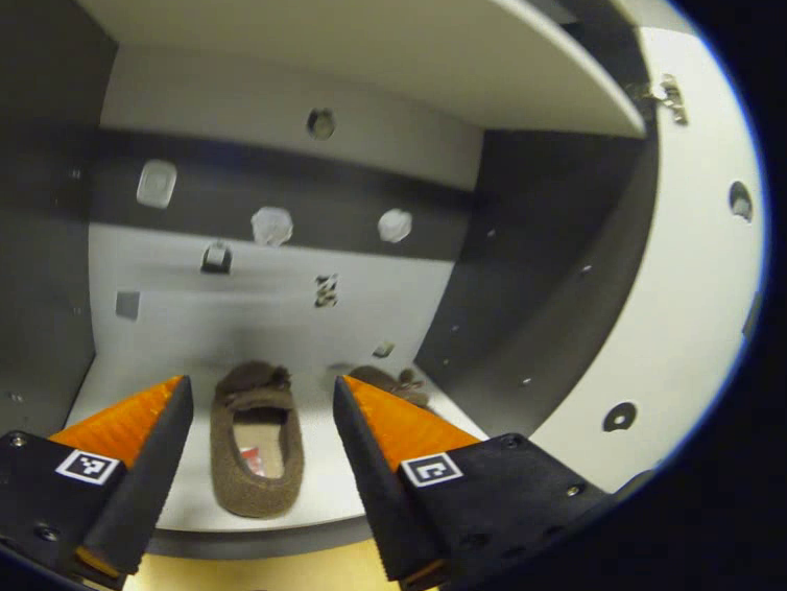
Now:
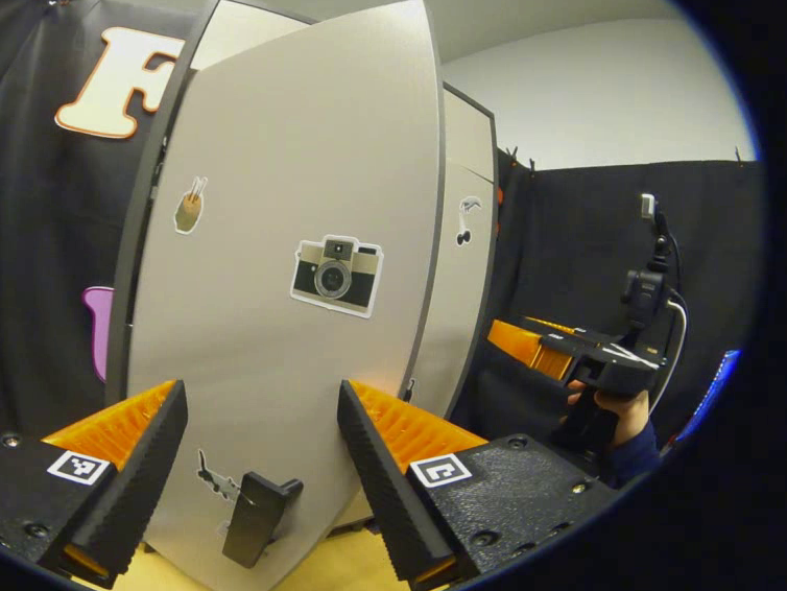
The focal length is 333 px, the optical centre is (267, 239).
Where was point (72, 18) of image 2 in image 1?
out of view
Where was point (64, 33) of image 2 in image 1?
out of view
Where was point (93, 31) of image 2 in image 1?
out of view
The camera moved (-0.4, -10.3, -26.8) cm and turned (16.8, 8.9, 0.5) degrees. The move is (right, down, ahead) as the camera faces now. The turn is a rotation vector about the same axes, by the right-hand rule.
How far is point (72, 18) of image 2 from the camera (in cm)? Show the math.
In image 1: out of view, so can't triangulate
Estimated depth ≈ 52.3 cm
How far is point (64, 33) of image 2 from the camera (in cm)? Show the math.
In image 1: out of view, so can't triangulate
Estimated depth ≈ 51.4 cm
